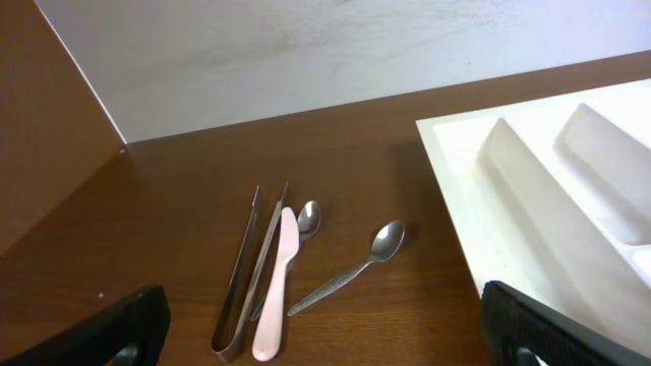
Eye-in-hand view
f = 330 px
**Question:** If this photo were flipped upside down, would the white plastic utensil @ [270, 324] appear above the spoon @ [388, 240]?
**Answer:** yes

**Question:** Looking from the camera, where would a wedge on the white plastic utensil @ [270, 324] stop it from drifting sideways into the spoon @ [388, 240], right or left?
**Answer:** right

**Question:** If the arm carries something sideways from the white plastic utensil @ [270, 324] to the spoon @ [388, 240], which direction does it move across the picture, left or right?
**Answer:** right

